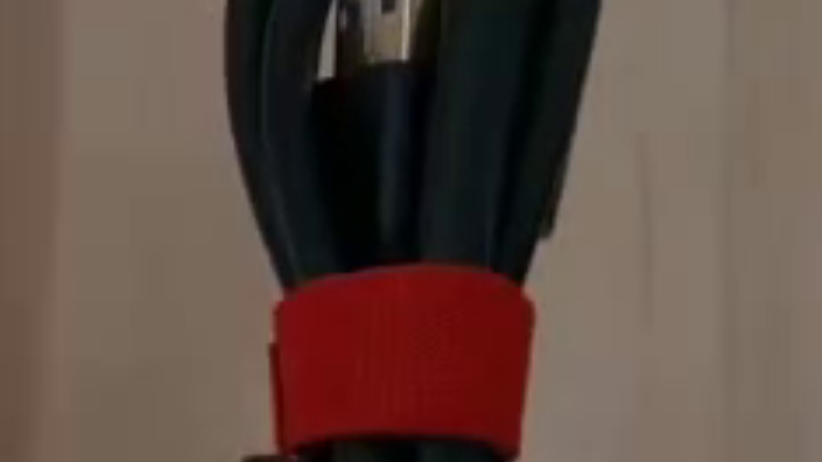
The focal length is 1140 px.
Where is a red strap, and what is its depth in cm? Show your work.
Position in the image: (407, 362)
Edge pixels: (274, 354), (529, 362)
Size in pixels = sqrt((529 - 274)^2 + (362 - 354)^2) = 255 px
Real size: about 2.1 cm
Depth = focal length * real size / size in pixels = 1140 * 2.1 / 255 = 9.4 cm
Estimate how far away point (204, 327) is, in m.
0.171
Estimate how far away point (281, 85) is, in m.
0.104
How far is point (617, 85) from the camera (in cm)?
18.9
